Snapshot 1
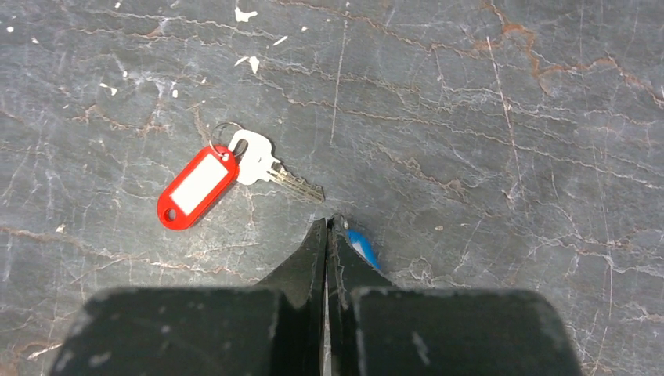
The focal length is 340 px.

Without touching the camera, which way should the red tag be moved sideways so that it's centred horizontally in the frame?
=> Right.
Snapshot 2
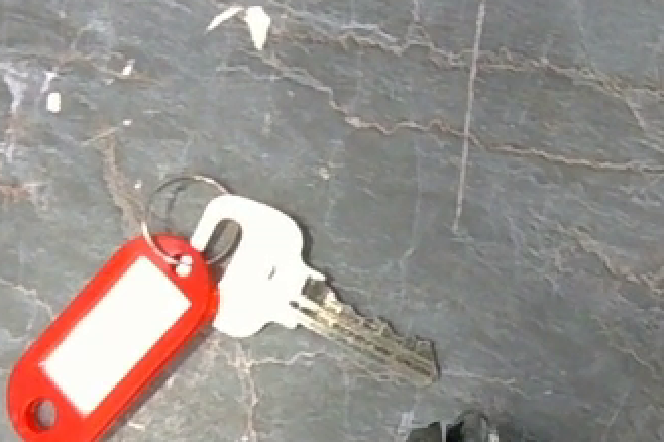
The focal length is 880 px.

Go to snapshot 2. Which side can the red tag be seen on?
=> Left.
